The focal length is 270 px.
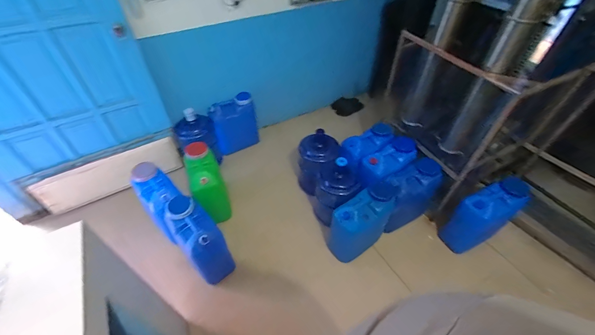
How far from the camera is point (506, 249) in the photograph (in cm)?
150.5

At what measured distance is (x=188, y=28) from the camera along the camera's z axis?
153.8 cm

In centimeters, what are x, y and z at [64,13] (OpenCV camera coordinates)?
(-102.0, -67.3, 118.5)

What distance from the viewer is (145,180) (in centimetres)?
144.0

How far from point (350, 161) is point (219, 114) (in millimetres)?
962

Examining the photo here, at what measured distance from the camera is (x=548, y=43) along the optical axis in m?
1.01

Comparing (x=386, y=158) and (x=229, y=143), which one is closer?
(x=386, y=158)

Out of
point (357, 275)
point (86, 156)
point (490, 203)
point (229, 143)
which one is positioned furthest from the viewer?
point (229, 143)

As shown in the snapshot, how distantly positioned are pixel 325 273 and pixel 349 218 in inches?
17.38

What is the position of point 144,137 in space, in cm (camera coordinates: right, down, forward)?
(-95.9, -18.9, 169.3)

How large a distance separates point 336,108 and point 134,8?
1.69 m

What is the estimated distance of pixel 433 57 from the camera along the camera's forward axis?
1.31 metres

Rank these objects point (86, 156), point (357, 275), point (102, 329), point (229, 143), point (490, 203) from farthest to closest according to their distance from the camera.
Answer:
point (229, 143) → point (86, 156) → point (357, 275) → point (490, 203) → point (102, 329)

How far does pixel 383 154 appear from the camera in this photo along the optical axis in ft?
5.09

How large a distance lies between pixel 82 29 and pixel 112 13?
15.3 centimetres

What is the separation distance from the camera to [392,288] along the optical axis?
1.39m

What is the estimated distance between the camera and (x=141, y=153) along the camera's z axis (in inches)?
69.25

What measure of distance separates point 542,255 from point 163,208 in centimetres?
198.7

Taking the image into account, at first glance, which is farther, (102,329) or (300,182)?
(300,182)

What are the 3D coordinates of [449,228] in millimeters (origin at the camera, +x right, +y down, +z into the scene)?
(869, 350, 1554)

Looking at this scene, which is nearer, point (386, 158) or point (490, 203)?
point (490, 203)

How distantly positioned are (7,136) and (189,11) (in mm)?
1102

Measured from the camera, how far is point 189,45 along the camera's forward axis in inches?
64.49
